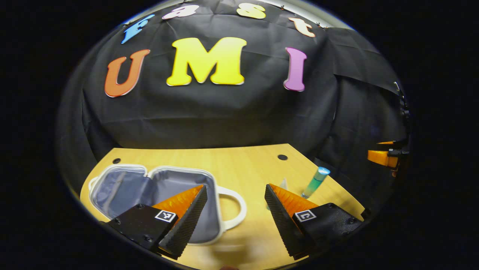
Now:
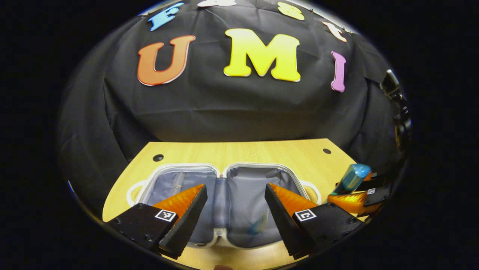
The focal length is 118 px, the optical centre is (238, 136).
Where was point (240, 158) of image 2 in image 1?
[180, 163]
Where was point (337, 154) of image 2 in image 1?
[296, 160]
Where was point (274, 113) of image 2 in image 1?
[215, 119]
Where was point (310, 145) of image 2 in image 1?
[263, 151]
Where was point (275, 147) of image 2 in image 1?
[220, 154]
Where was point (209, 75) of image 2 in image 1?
[155, 86]
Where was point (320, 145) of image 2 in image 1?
[276, 151]
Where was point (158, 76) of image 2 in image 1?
[118, 88]
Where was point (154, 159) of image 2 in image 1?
[113, 162]
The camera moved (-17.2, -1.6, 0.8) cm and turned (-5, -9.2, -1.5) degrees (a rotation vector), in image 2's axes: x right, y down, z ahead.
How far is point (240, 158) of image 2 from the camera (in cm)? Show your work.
Match in image 1: (180, 163)
Lens distortion: too large to triangulate
Depth by eye ~ 45.2 cm
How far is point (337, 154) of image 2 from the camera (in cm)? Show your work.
Match in image 1: (296, 160)
Lens distortion: too large to triangulate
Depth by eye ~ 48.4 cm
